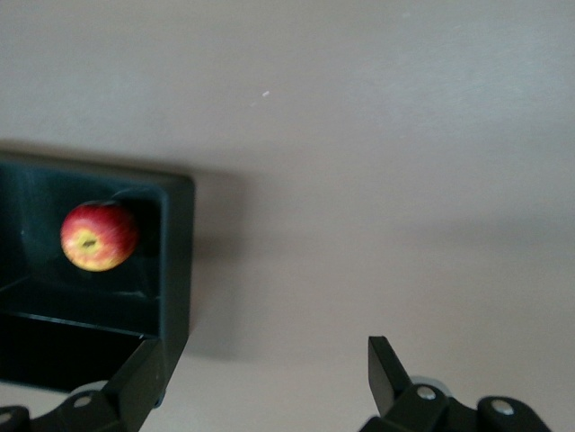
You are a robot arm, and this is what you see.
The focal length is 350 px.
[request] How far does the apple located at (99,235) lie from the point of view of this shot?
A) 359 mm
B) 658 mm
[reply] A) 359 mm
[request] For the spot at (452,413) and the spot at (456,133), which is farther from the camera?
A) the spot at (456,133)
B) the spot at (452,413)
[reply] A) the spot at (456,133)
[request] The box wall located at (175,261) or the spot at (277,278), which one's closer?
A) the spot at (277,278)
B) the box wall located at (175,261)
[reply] B) the box wall located at (175,261)
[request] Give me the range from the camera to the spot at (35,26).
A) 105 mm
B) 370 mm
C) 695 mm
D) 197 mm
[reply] B) 370 mm
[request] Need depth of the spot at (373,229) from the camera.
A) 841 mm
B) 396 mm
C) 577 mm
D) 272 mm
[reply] B) 396 mm
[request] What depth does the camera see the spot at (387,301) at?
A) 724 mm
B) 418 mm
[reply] B) 418 mm
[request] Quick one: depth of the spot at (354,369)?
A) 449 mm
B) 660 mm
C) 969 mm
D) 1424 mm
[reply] A) 449 mm
